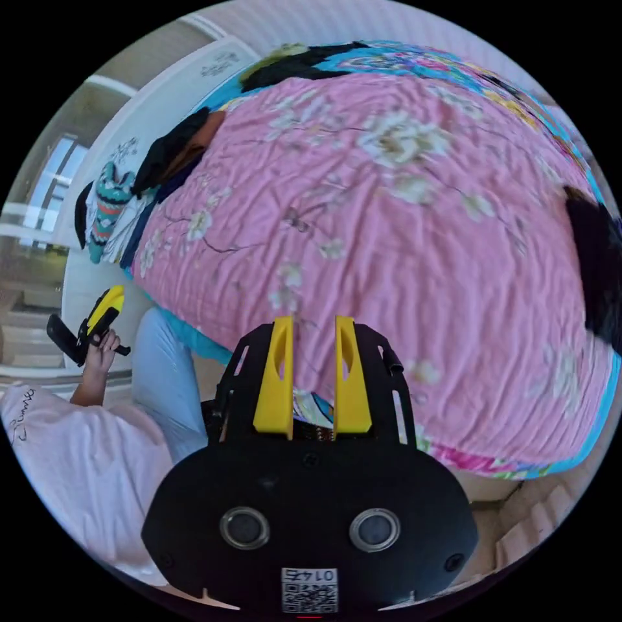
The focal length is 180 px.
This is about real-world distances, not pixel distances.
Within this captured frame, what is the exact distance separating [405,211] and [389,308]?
0.548 feet

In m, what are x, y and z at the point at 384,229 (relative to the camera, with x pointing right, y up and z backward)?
(0.119, 0.140, -0.261)

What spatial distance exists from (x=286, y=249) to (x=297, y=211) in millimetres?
85

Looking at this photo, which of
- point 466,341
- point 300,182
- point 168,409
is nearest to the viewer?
point 466,341

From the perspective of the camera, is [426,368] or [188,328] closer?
[426,368]

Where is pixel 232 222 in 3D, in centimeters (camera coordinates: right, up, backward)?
(-18.9, 22.3, -37.7)

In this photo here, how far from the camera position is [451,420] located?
8.32 inches

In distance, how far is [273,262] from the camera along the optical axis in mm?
335

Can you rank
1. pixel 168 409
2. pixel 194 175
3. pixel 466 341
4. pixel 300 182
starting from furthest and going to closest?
pixel 194 175 → pixel 168 409 → pixel 300 182 → pixel 466 341

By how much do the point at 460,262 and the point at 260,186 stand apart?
0.448 meters

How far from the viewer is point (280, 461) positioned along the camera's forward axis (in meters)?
0.043

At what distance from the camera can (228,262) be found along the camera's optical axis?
0.374 m

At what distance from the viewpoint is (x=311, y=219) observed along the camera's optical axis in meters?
0.314

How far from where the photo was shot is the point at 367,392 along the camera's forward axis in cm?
6.9

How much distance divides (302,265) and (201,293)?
11.12 inches

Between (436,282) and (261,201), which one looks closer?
(436,282)

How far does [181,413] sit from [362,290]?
597 millimetres

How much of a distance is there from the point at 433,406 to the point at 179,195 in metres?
0.985

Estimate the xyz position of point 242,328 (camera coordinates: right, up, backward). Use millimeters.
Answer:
(-143, -25, -358)

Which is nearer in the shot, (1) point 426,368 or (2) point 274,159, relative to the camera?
(1) point 426,368

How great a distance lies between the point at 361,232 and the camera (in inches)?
10.89

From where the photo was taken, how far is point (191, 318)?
43.6cm

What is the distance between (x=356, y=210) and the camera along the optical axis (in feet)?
0.922
